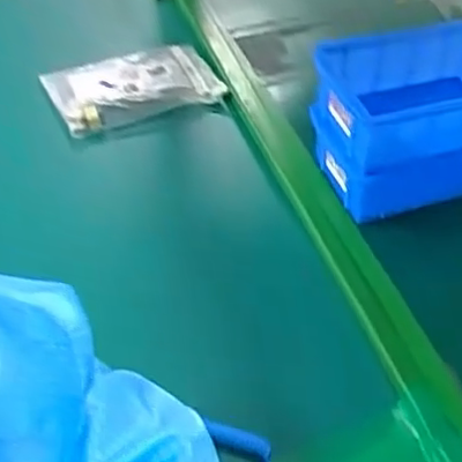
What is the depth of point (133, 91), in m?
0.677
